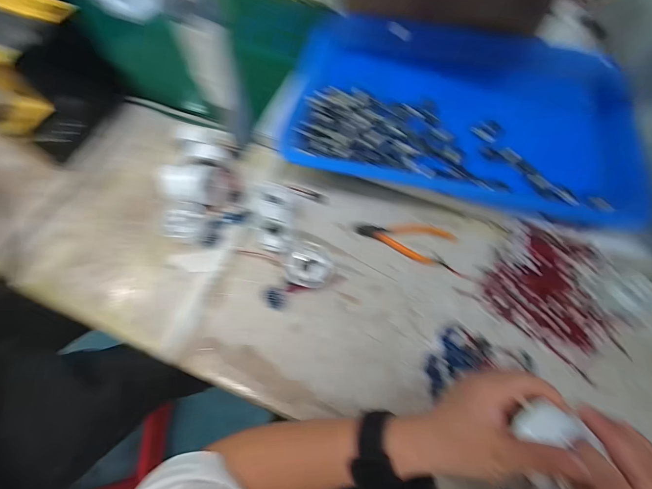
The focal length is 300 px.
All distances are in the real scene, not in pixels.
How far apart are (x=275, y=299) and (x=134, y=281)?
0.186 meters

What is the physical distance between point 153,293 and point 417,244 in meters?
0.350

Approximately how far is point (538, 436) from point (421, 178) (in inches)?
12.24

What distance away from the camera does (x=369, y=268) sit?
1.309ft

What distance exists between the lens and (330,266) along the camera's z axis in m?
0.382

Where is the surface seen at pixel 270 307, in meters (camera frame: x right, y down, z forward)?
(-0.069, 0.078, 0.374)

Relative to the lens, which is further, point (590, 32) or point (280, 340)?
point (590, 32)

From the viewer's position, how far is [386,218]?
16.58 inches

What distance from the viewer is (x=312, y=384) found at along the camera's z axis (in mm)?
340

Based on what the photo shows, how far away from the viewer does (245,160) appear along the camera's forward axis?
18.13 inches

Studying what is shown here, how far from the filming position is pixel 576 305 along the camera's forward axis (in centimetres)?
33.8

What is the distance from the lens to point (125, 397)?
532 millimetres

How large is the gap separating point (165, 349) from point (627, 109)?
27.32 inches

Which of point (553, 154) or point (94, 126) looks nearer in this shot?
point (94, 126)

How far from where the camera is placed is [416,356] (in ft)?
1.133

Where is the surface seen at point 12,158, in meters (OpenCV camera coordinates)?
(-0.460, -0.126, 0.456)

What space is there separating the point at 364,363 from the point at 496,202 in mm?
269

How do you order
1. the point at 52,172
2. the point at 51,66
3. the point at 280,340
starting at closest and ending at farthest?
the point at 280,340 → the point at 51,66 → the point at 52,172

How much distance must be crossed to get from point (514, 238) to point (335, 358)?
0.887 feet

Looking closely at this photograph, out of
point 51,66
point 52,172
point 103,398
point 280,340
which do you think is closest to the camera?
point 280,340

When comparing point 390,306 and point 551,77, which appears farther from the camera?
point 551,77

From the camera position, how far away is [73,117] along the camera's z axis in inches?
18.16

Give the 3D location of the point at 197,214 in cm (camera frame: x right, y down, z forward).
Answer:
(-17.7, -4.1, 42.0)
